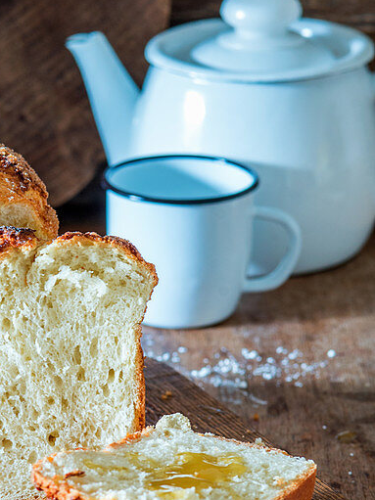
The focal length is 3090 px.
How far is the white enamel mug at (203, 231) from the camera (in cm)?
179.9
